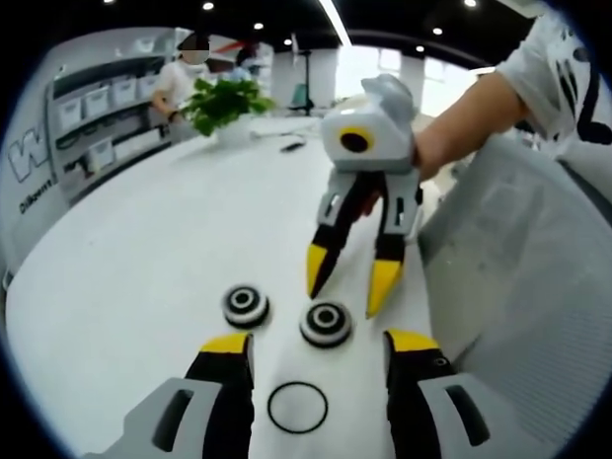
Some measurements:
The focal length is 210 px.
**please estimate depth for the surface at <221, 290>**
20 cm

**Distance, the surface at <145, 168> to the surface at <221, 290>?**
83 cm

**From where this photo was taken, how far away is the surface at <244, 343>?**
9 cm

